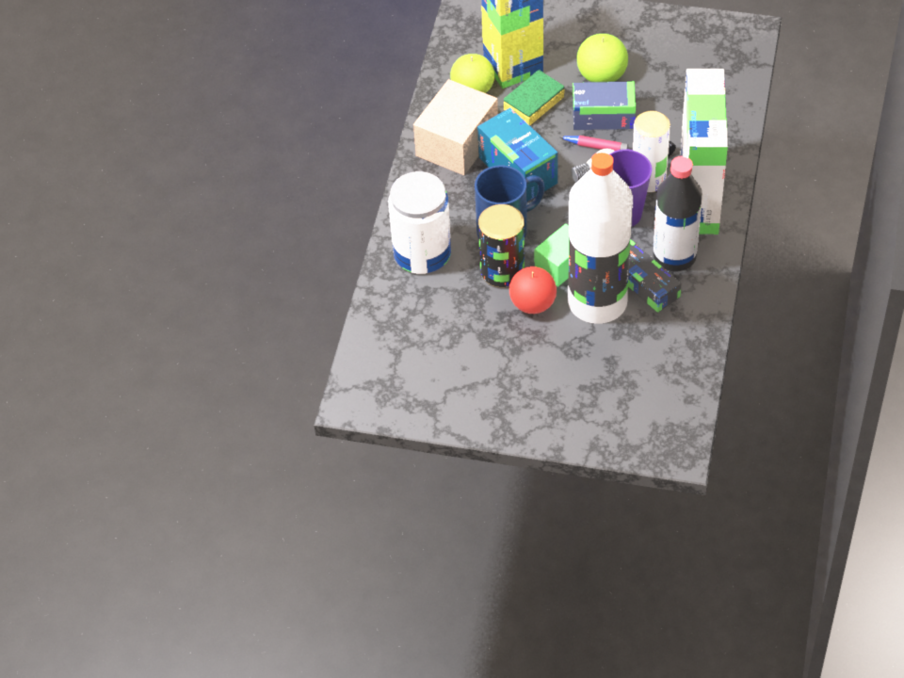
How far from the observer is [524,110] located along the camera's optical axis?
3.268 m

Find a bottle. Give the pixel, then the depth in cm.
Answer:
[677, 217], 299.6 cm

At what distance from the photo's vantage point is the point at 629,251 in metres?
2.960

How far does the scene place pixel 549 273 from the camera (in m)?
3.079

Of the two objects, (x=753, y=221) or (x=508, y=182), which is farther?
(x=753, y=221)

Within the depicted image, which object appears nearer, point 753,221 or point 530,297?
point 530,297

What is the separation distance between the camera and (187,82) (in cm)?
427.1

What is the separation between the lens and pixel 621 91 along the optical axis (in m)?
3.248

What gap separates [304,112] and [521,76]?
38.16 inches

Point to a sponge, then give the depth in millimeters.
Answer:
(534, 97), 3284 millimeters

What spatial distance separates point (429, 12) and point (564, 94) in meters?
1.111

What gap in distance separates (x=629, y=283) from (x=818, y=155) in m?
1.150

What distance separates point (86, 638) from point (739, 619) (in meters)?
1.106

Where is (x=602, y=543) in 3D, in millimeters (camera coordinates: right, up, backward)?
(260, -355, -3570)

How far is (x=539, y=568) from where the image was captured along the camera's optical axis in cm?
354.5

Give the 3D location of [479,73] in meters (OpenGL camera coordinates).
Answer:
(0.044, 0.421, -3.276)

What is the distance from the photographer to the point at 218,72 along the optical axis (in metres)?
4.284

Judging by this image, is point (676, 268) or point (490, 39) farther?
point (490, 39)

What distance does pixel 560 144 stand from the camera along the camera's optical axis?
128.22 inches
